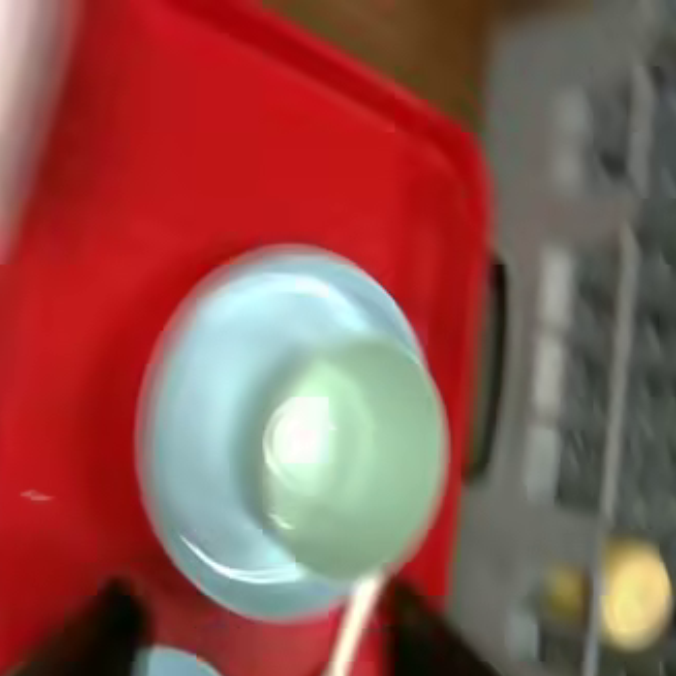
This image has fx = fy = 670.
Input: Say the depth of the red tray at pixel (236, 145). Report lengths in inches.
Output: 13.1
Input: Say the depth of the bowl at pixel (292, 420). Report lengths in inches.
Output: 14.1
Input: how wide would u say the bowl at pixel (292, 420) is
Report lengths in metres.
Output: 0.156
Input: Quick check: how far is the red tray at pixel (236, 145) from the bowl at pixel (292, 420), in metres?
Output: 0.144
